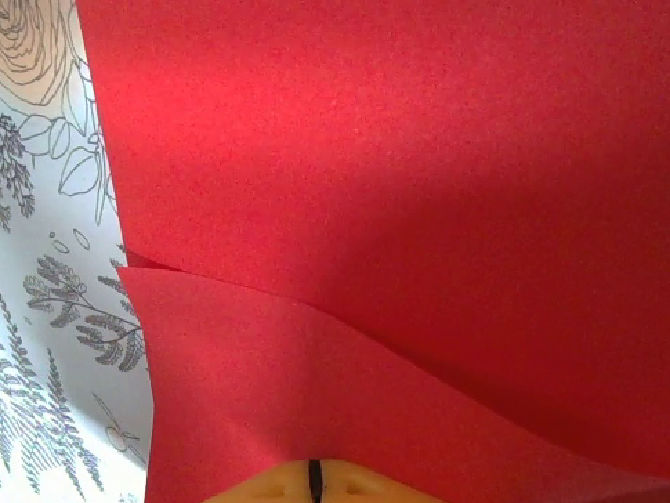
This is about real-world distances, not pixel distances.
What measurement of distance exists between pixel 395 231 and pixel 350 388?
27 mm

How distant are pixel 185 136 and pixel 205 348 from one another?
1.46 inches

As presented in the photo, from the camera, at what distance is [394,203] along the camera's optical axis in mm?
66

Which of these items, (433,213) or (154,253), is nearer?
(433,213)

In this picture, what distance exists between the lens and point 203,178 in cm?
8.1

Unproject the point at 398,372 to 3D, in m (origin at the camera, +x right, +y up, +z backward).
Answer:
(0.009, -0.017, -0.075)

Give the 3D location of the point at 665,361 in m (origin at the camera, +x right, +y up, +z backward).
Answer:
(0.035, -0.012, -0.058)

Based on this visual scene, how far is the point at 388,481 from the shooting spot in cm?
8.0

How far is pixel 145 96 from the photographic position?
0.272 feet

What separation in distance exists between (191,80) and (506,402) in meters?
0.061

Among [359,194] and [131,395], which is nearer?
[359,194]

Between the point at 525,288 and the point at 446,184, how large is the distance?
1.5 centimetres

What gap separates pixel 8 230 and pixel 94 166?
4.8 cm

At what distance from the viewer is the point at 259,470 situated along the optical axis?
0.323 feet

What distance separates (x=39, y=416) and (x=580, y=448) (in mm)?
161

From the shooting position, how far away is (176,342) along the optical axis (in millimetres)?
98

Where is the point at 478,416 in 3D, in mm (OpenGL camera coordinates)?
(19, -22, -71)

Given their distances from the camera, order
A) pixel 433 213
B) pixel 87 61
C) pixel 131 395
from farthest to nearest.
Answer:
pixel 131 395 > pixel 87 61 > pixel 433 213

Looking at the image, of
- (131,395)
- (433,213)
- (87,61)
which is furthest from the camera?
(131,395)

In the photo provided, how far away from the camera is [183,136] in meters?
0.080

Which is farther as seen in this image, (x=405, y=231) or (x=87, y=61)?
(x=87, y=61)

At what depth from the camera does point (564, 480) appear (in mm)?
68

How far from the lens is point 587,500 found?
0.221 feet
